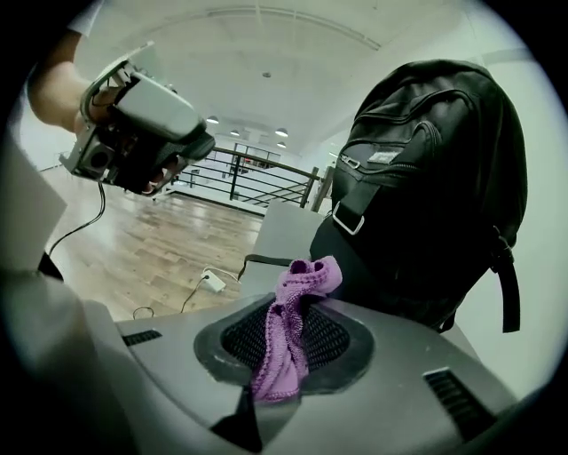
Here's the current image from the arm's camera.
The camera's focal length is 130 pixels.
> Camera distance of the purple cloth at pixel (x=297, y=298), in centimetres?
Approximately 8.9 cm.
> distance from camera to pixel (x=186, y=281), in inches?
Approximately 35.6 in.
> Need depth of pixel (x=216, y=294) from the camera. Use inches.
Approximately 36.4 in.
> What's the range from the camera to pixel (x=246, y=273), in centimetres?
Approximately 28.3 cm.
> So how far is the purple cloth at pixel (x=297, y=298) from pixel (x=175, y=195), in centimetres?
Approximately 320.5 cm.
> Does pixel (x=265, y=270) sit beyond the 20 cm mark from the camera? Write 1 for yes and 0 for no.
1
